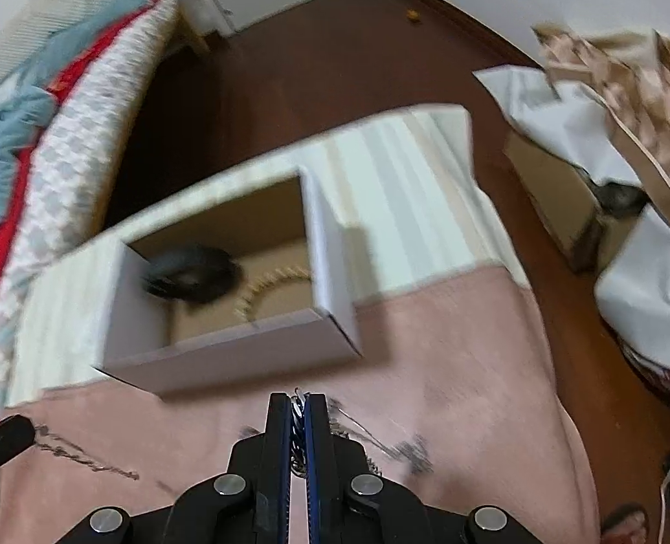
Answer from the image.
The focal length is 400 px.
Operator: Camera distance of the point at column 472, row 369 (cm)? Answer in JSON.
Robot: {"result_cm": 24.2}
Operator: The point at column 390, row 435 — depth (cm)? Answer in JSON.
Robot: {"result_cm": 23.6}
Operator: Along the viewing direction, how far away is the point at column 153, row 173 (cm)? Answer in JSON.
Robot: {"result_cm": 137.8}
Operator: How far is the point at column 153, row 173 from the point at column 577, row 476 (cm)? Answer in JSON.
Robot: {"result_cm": 153.8}
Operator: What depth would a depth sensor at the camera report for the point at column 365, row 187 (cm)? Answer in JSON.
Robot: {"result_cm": 35.3}
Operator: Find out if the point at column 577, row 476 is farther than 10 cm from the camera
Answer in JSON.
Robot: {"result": true}
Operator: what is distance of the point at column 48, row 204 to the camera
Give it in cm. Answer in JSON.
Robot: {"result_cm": 57.1}
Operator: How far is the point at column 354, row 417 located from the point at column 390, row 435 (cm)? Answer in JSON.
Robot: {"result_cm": 2.7}
